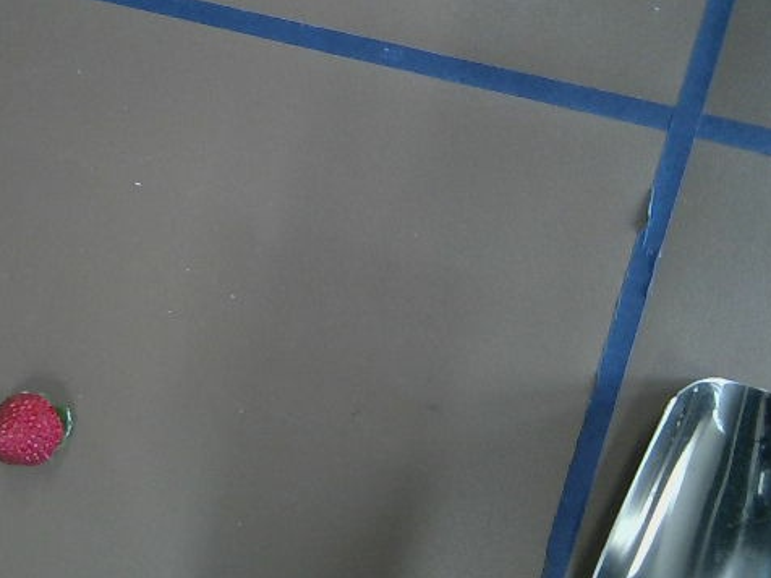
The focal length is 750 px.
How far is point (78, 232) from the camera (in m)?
0.338
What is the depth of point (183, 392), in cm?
32.7
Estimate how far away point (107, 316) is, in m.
0.334
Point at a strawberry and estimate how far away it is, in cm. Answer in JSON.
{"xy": [26, 428], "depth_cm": 31.4}
